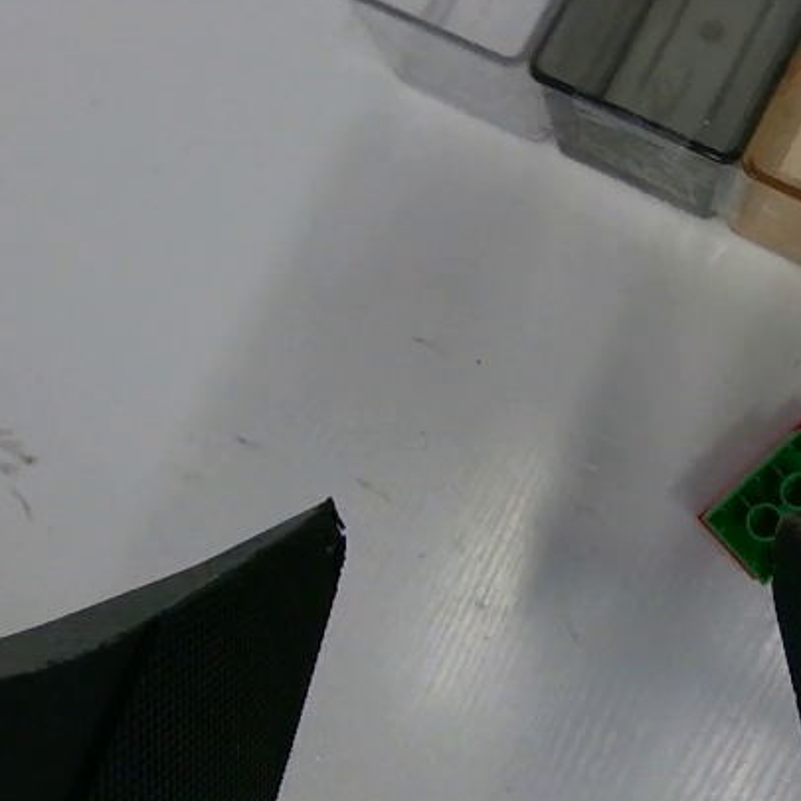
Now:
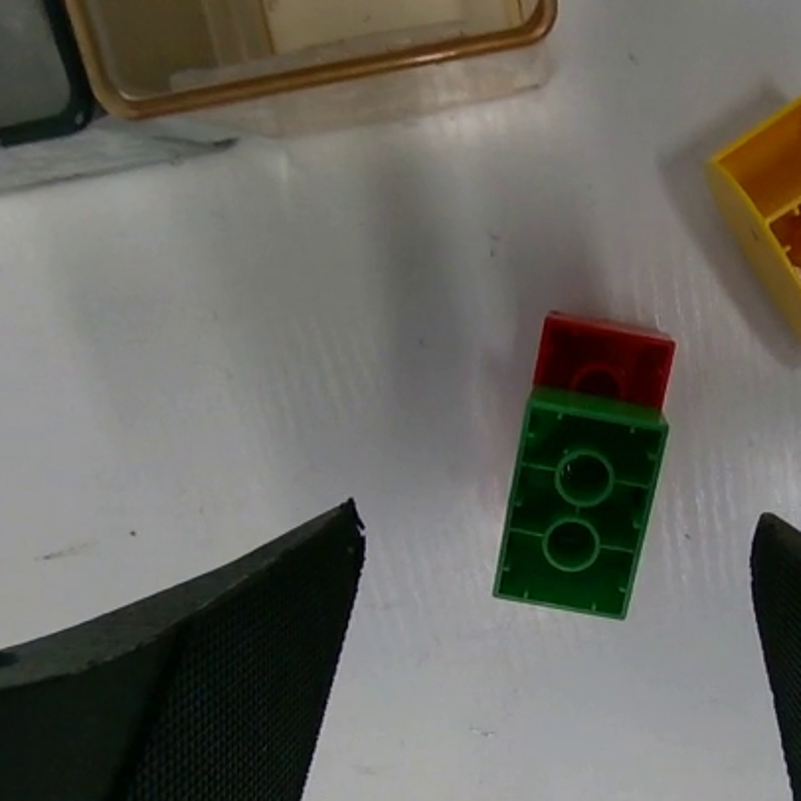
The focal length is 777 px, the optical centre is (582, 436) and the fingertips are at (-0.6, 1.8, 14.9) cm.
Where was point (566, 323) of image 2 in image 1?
out of view
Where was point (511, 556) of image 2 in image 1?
[728, 505]
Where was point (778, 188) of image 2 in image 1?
out of view
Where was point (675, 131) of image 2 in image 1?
out of view
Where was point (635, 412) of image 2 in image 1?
out of view
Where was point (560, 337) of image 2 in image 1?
out of view
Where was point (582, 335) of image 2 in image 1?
out of view
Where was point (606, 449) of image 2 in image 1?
out of view
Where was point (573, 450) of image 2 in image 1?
out of view
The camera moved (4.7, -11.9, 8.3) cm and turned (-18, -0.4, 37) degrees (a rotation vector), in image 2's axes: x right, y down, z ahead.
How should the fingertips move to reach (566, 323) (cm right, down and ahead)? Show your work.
Match in image 1: out of view, so can't triangulate
Depth by eye ≈ 18.5 cm
Right of the camera = (x - centre x) * depth / focal length = (566 - 582) * 18.5 / 777 = -0.4 cm
Down from the camera = (y - centre y) * depth / focal length = (323 - 436) * 18.5 / 777 = -2.7 cm
From the fingertips = (right, down, depth) - fingertips = (-0.4, -2.7, 18.5) - (-0.6, 1.8, 14.9) = (0.2, -4.5, 3.6) cm
Between the fingers? no
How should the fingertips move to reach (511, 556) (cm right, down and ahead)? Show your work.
Match in image 1: (728, 505)
Lens distortion: small
With the camera's turn undone = (728, 505) rotated by (18, 0.4, -37) degrees = (673, 165)
Shift in y = 165 - 556 = -391 px
Pixels from centre = 165 - 436 = -271 px
Depth = (focal length * move down - pixels from centre * move ahead) / shift = (777 * (-11.9) - (-271) * 8.3) / (-391) = (-9246.3 - (-2249.3)) / (-391) = -6997 / (-391) = 17.9 cm
Right of the camera = (x - centre x) * depth / focal length = (511 - 582) * 17.9 / 777 = -1.6 cm
Down from the camera = (y - centre y) * depth / focal length = (556 - 436) * 17.9 / 777 = 2.8 cm
From the fingertips = (right, down, depth) - fingertips = (-1.6, 2.8, 17.9) - (-0.6, 1.8, 14.9) = (-1.0, 1.0, 3.0) cm
Between the fingers? no
